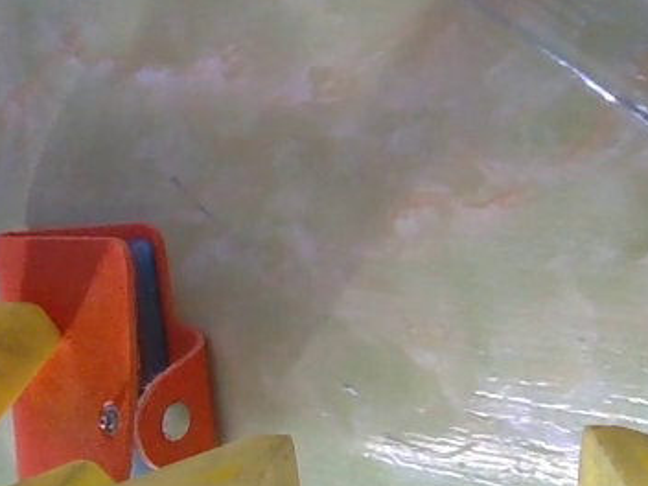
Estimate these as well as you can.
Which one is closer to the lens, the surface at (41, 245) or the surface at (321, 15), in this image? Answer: surface at (321, 15)
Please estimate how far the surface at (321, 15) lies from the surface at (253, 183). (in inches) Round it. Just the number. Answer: 2
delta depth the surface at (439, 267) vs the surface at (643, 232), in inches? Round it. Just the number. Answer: 1
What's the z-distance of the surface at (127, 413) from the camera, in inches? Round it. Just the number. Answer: 8
